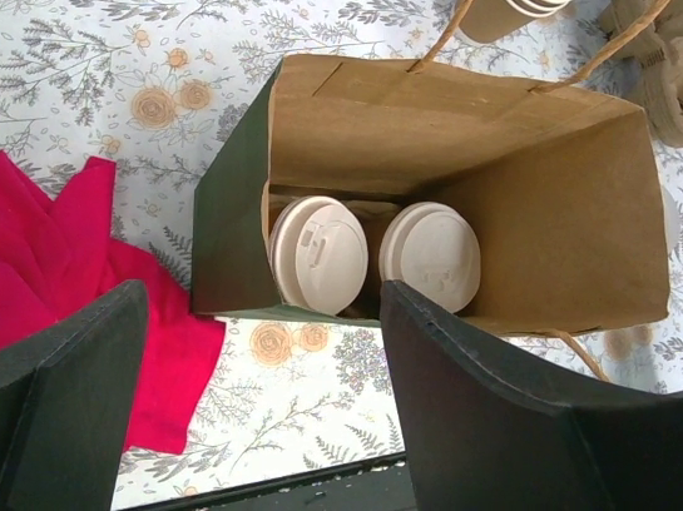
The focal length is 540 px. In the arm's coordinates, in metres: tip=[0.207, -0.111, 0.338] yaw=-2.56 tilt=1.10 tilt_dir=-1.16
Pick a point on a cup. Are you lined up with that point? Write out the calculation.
Cup: pixel (317, 247)
Going straight down, the gripper lands at: (152, 311)
Gap right in the image ≈ 0.098 m
Gap up in the image ≈ 0.042 m
Image right, in the arm's axes = (cos(yaw), sin(yaw)) = (cos(-2.56), sin(-2.56)) = (-0.836, -0.549)
Image up, in the arm's axes = (-sin(yaw), cos(yaw)) = (0.549, -0.836)
Move = gap right × image right + gap up × image up = 0.098 × (-0.836, -0.549) + 0.042 × (0.549, -0.836) = (-0.059, -0.089) m
New position = tip + move = (0.207, -0.111) + (-0.059, -0.089) = (0.148, -0.200) m
Length of the move = √((-0.059)² + (-0.089)²) = 0.107 m
Lined up (within 0.02 m)? 0.107 ≥ 0.02, so no
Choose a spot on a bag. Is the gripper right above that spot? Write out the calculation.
Bag: pixel (402, 132)
Going straight down, the gripper lands at: (152, 311)
Gap right in the image ≈ 0.130 m
Gap up in the image ≈ 0.107 m
Image right, in the arm's axes = (cos(yaw), sin(yaw)) = (cos(-2.56), sin(-2.56)) = (-0.836, -0.549)
Image up, in the arm's axes = (-sin(yaw), cos(yaw)) = (0.549, -0.836)
Move = gap right × image right + gap up × image up = 0.130 × (-0.836, -0.549) + 0.107 × (0.549, -0.836) = (-0.050, -0.161) m
New position = tip + move = (0.207, -0.111) + (-0.050, -0.161) = (0.157, -0.272) m
Length of the move = √((-0.050)² + (-0.161)²) = 0.169 m
Lined up (within 0.02 m)? 0.169 ≥ 0.02, so no
